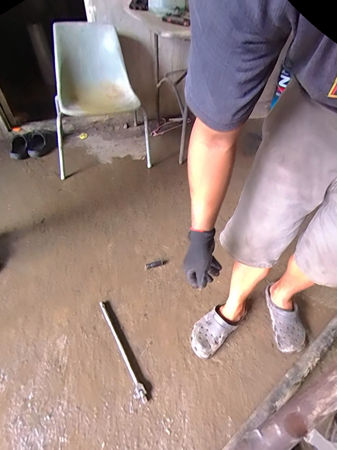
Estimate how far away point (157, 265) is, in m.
1.075
